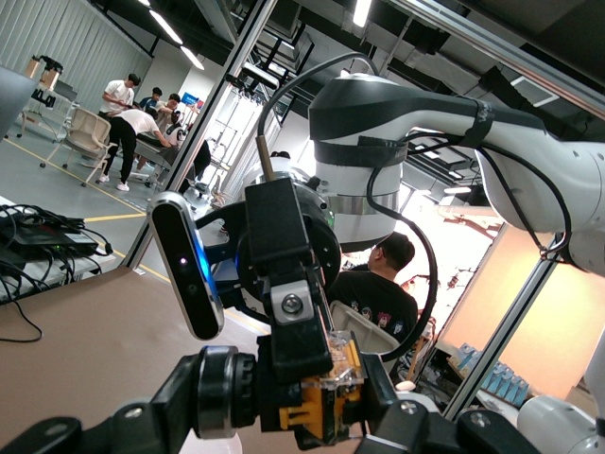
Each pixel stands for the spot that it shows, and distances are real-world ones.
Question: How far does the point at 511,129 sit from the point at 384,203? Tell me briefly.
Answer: About 6 inches, straight-line.

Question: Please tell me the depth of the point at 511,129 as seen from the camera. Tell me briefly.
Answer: 15 inches or so.

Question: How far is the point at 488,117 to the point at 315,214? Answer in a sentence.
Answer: My estimate is 9 inches.

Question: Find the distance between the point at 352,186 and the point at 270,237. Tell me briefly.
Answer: 8 inches or so.

